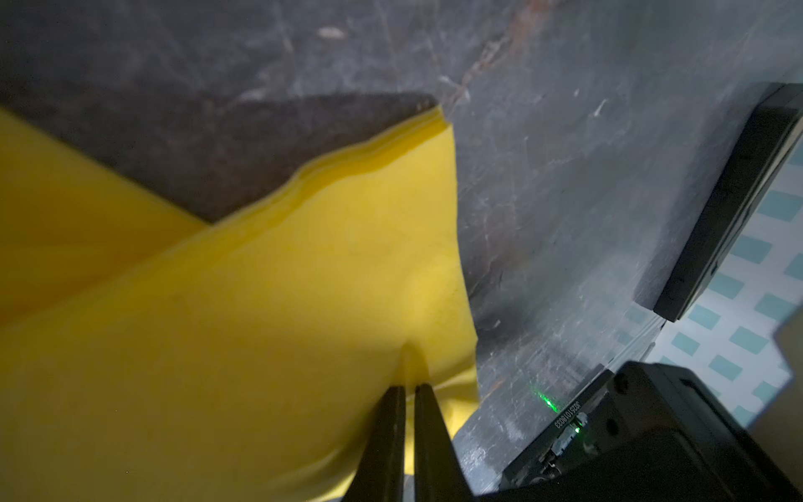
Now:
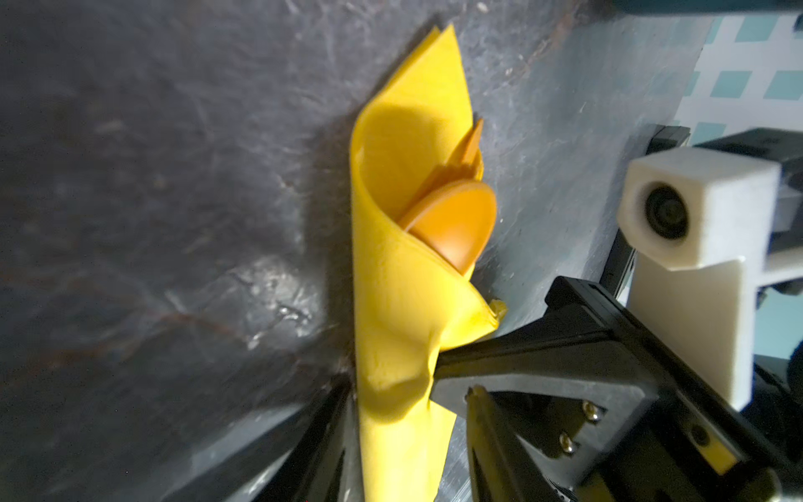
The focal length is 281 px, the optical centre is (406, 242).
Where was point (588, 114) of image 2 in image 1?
[612, 114]
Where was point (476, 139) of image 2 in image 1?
moved
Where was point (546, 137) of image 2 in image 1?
[528, 163]
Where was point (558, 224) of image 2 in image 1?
[575, 251]
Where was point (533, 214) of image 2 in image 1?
[521, 255]
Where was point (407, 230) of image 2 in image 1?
moved
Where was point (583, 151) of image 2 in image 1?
[610, 161]
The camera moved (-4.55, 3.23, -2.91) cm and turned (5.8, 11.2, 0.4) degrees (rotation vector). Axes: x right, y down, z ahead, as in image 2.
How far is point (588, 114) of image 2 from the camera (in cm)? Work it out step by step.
In image 1: (612, 114)
Lens distortion: small, but non-square pixels can throw off triangulation
Estimated depth ≈ 16.2 cm
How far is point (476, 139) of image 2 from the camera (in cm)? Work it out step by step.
In image 1: it moved, so can't triangulate
Estimated depth ≈ 9.1 cm
